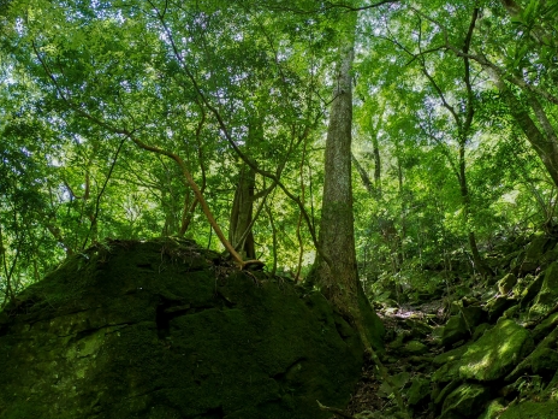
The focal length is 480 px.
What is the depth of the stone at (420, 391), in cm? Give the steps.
Edges: (418, 377), (418, 406)
True size: about 31.8 cm
Size in pixels = 406 - 377 = 29 px
Distance = focal length * true size / size in pixels = 480 * 31.8 / 29 = 526.3 cm
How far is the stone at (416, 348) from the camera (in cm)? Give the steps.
Edges: (402, 347), (428, 347)
True size: about 37.1 cm
Size in pixels = 428 - 402 = 26 px
Distance = focal length * true size / size in pixels = 480 * 37.1 / 26 = 684.9 cm
